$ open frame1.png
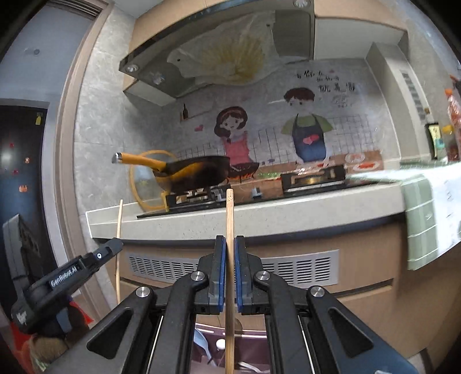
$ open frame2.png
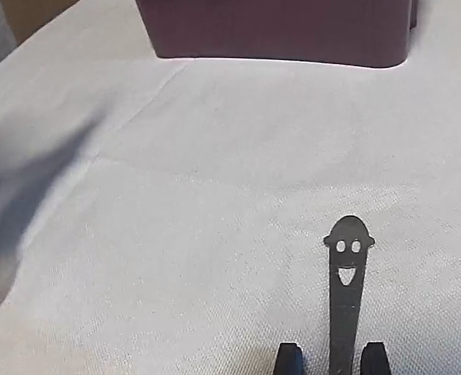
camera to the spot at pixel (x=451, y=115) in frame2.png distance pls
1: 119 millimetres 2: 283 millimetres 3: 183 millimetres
3

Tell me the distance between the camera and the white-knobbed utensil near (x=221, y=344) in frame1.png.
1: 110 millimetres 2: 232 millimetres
2

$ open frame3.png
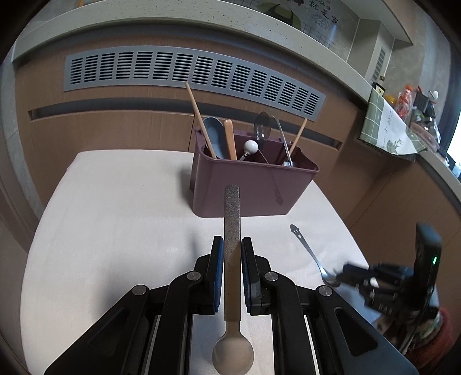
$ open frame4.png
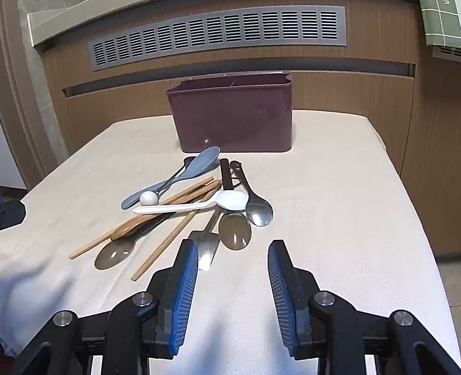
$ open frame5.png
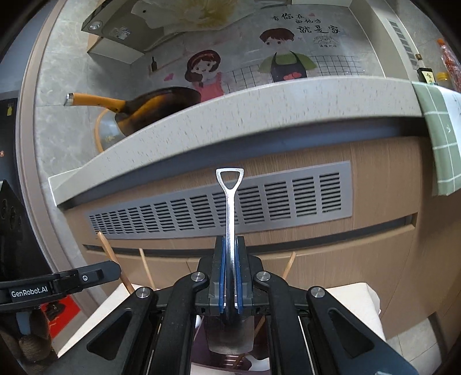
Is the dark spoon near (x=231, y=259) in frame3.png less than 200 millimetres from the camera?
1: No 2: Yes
2

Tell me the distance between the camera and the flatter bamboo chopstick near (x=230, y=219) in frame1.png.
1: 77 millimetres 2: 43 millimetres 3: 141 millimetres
3

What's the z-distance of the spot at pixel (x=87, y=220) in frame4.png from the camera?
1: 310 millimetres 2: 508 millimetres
1

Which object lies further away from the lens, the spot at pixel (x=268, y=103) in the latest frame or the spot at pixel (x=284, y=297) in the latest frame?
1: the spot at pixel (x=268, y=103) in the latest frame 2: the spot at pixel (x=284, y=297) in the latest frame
1

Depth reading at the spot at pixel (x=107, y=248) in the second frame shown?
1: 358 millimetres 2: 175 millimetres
2

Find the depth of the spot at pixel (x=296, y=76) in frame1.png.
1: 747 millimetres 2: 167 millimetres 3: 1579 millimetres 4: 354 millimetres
1

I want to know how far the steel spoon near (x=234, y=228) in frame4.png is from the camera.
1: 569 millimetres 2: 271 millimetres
2

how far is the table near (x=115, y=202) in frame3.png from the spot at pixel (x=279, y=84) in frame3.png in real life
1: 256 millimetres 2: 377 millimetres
2

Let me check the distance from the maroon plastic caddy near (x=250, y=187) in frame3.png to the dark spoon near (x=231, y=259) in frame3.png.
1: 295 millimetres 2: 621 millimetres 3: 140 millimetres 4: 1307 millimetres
3

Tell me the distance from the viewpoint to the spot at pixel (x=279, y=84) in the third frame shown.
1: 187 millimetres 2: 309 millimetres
2

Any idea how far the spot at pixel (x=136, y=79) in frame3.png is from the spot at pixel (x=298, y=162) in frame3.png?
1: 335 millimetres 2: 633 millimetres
1

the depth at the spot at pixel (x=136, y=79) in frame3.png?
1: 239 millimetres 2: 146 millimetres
1

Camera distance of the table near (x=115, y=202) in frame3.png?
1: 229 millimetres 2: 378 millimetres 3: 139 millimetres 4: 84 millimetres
1

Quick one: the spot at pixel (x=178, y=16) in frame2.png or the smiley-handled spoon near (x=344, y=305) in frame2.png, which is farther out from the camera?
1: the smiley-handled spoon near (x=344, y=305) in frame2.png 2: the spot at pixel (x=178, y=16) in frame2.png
2

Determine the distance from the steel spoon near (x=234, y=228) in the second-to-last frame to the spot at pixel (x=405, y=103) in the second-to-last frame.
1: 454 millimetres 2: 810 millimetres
1

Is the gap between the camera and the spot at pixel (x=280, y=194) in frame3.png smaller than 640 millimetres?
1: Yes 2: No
1

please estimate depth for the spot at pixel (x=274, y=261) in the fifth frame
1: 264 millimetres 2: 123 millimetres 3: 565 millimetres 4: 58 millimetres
1

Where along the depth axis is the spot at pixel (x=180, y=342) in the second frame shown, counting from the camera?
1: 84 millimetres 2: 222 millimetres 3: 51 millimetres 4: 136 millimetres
4

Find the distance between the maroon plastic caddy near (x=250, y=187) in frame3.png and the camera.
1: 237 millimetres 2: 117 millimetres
1

